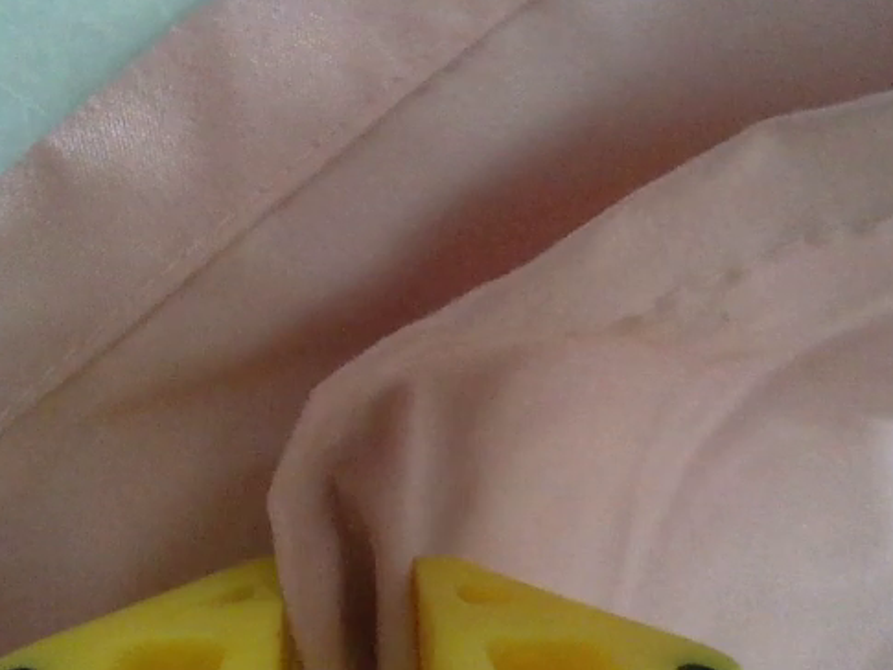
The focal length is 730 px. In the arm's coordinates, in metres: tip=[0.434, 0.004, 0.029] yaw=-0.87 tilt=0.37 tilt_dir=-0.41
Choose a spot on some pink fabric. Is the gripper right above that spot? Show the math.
Pink fabric: at (678, 424)
Going straight down, the gripper lands at: (356, 594)
Error right in the image ≈ 0.060 m
Error up in the image ≈ 0.009 m
Image right, in the arm's axes = (cos(yaw), sin(yaw)) = (cos(-0.87), sin(-0.87)) = (0.645, -0.764)
Image up, in the arm's axes = (-sin(yaw), cos(yaw)) = (0.764, 0.645)
Move = error right · image right + error up · image up = 0.060 · (0.645, -0.764) + 0.009 · (0.764, 0.645) = (0.046, -0.040) m
Goal = tip + move = (0.434, 0.004) + (0.046, -0.040) = (0.480, -0.036) m
Length of the move = √(0.046² + (-0.040)²) = 0.061 m
Lined up (within 0.02 m)? 0.061 ≥ 0.02, so no
